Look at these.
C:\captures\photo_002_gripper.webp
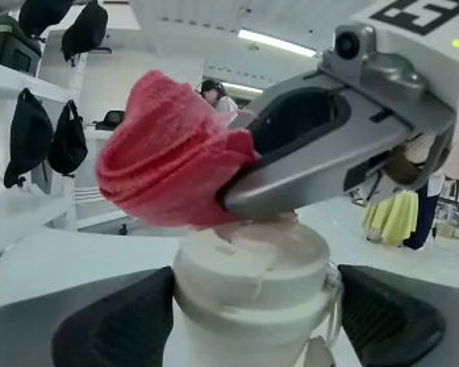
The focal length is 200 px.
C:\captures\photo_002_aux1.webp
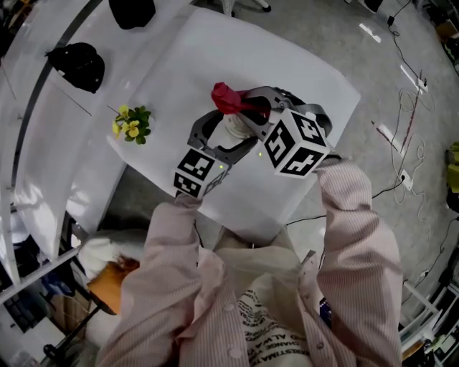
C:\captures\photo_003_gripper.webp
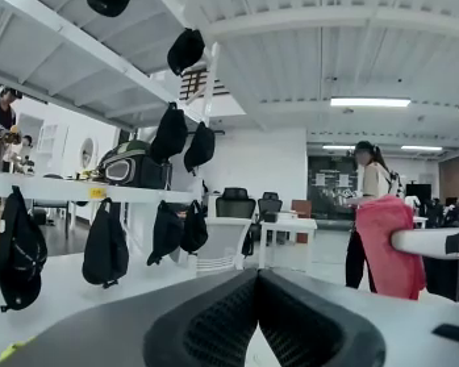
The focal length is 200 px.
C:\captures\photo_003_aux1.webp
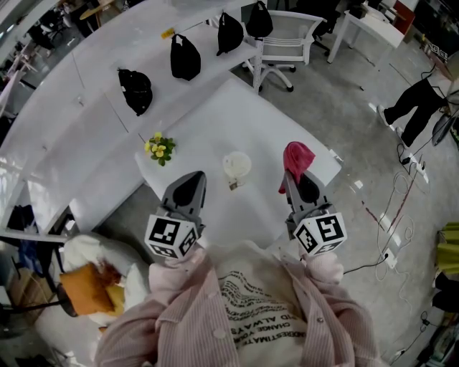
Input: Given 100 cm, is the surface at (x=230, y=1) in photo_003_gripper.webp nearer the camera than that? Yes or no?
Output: No
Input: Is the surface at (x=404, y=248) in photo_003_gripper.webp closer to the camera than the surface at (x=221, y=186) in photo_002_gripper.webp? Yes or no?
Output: No
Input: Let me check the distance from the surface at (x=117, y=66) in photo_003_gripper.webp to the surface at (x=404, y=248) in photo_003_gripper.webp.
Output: 82.7 cm
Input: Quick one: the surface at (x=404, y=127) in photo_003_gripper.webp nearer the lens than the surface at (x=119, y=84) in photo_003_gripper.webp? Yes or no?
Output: No
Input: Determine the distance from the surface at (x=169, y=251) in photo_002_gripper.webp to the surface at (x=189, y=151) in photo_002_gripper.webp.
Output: 37.7 cm
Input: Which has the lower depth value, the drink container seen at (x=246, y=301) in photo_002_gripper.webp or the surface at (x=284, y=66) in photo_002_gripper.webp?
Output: The drink container seen at (x=246, y=301) in photo_002_gripper.webp
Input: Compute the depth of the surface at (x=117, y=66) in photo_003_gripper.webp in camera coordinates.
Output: 56.3 cm
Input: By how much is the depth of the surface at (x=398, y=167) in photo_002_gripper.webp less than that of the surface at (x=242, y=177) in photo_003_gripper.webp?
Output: 485.9 cm
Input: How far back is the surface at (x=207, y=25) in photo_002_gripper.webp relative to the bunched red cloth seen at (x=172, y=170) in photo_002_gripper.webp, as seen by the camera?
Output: 281.2 cm
